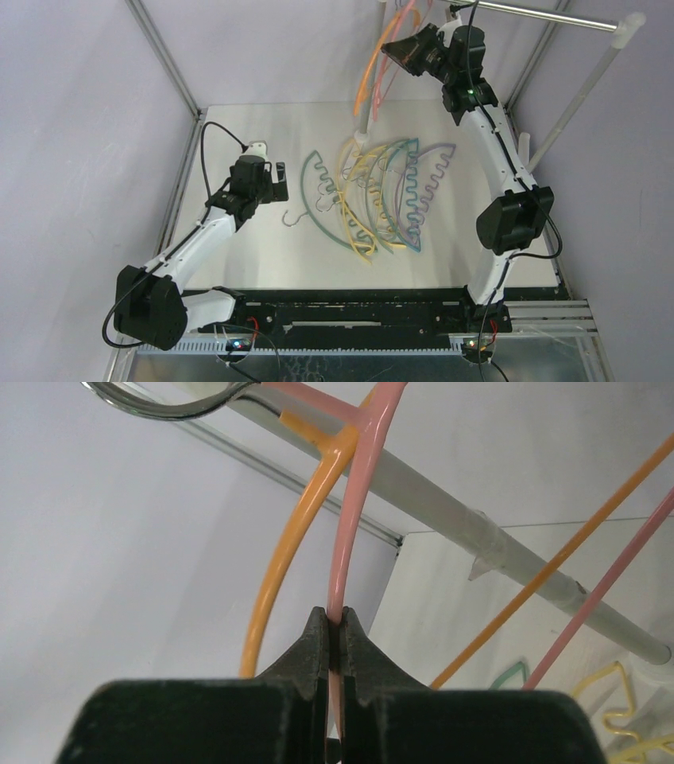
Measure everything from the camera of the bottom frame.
3D dist the surface at (46, 513) to the rack pole at (445, 514) = 768 mm.
larger camera distance the surface at (206, 627) or the surface at (478, 450) = The surface at (206, 627).
measured depth of the surface at (96, 423) = 664 mm.
the surface at (96, 423) to the surface at (478, 450) straight line = 706 mm.
